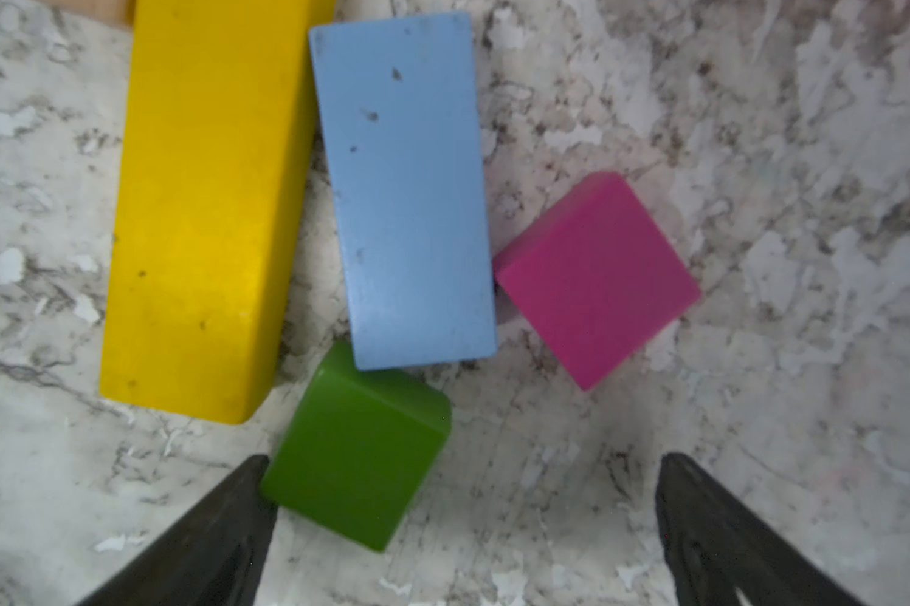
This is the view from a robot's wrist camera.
<question>Any idea how wide the light blue block is? [centimeters] Reply in plain English.</question>
<answer>Close to 3 cm.</answer>
<question>Could you estimate how far the green cube seen at (369, 430) is from the camera? [centimeters] Reply in plain English.</question>
<answer>8 cm, roughly.</answer>
